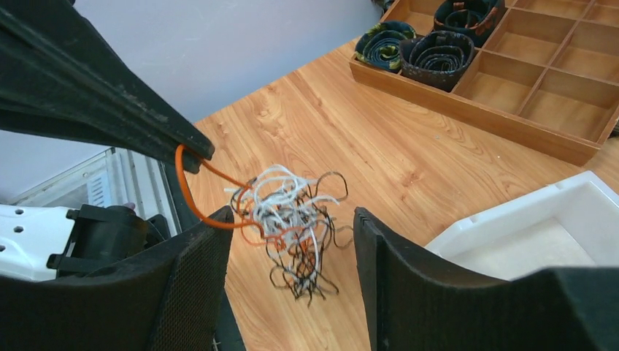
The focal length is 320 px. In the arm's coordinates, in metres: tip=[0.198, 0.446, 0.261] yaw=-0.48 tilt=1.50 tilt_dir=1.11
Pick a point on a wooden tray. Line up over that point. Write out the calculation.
Wooden tray: at (533, 93)
Where the gripper would land: (345, 322)
Error right in the picture ≈ 0.268 m
Error up in the picture ≈ 0.254 m
Picture right, in the arm's axes = (cos(yaw), sin(yaw)) = (cos(-0.48), sin(-0.48)) = (0.887, -0.462)
Picture up, in the arm's axes = (-sin(yaw), cos(yaw)) = (0.462, 0.887)
Move = error right * picture right + error up * picture up = 0.268 * (0.887, -0.462) + 0.254 * (0.462, 0.887) = (0.355, 0.101) m
Target = tip + move = (0.198, 0.446) + (0.355, 0.101) = (0.553, 0.547) m
Length of the move = sqrt(0.355^2 + 0.101^2) = 0.369 m
Already lined up (within 0.02 m)? 0.369 >= 0.02, so no
